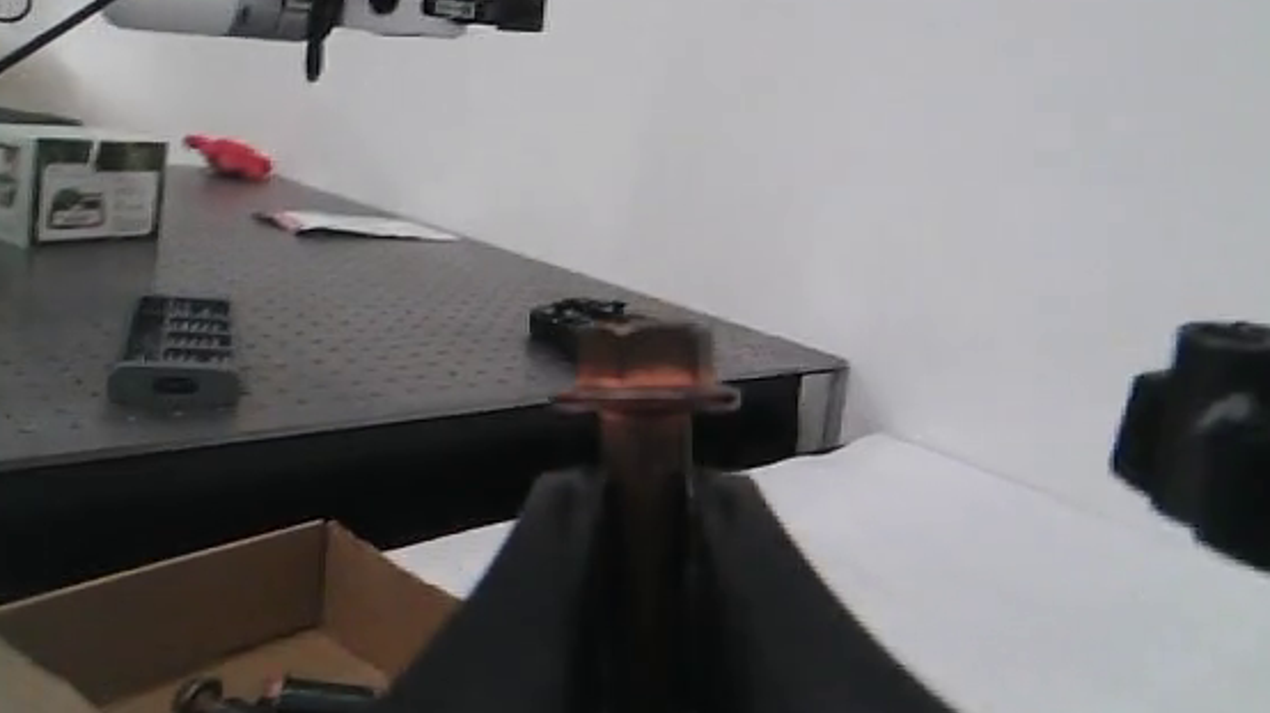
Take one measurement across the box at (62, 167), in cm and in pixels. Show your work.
True span ≈ 10.1 cm
Edge pixels: (57, 242), (66, 126)
Apparent span = √((66 - 57)² + (242 - 126)²) = 116 px
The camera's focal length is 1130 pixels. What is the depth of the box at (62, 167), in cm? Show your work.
Depth = focal length × true span / apparent span = 1130 × 10.1 / 116 = 98.4 cm
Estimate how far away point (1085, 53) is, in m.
0.829
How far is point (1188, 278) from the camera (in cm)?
78.8
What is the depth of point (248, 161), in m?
1.665
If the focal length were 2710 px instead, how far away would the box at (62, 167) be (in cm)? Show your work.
Depth = focal length × true span / apparent span = 2710 × 10.1 / 116 = 236.0 cm
